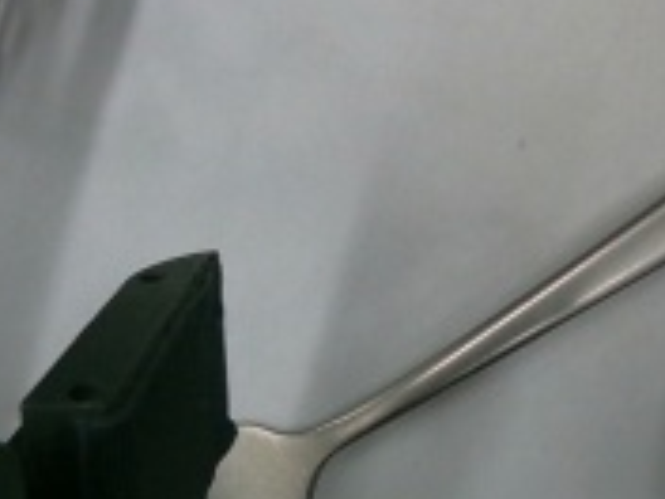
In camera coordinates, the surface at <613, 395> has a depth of 13.8 centimetres.
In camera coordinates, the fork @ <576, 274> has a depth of 13.8 centimetres.
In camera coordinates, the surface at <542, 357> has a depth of 14.0 centimetres.
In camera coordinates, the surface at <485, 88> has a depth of 14.2 centimetres.
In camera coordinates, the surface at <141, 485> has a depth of 7.3 centimetres.
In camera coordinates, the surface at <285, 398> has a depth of 14.5 centimetres.
